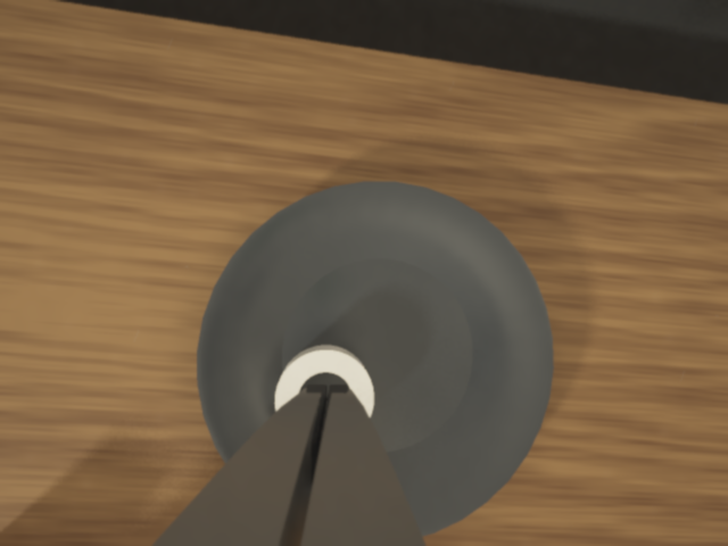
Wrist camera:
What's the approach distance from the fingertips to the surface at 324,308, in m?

0.120

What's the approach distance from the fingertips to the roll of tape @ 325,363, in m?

0.093

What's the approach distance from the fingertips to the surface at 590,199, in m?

0.157

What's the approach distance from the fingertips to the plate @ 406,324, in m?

0.123

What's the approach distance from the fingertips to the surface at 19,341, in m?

0.104

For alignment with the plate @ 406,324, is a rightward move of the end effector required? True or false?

true

